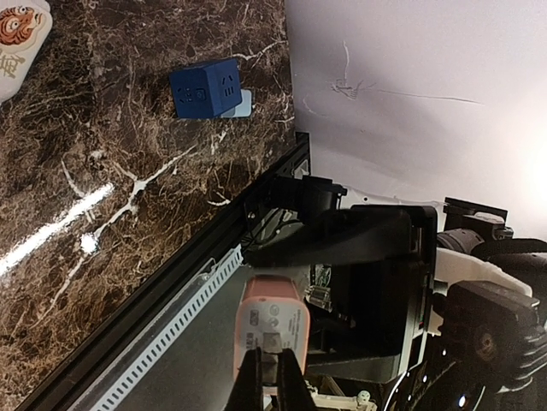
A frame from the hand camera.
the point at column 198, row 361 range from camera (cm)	47.0
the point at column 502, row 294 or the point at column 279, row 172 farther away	point at column 279, row 172
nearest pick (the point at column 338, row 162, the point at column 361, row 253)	point at column 361, row 253
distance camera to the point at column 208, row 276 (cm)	44.7
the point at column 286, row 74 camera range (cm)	55.8
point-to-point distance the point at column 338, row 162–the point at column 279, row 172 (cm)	20.5
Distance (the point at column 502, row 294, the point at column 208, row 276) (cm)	41.2
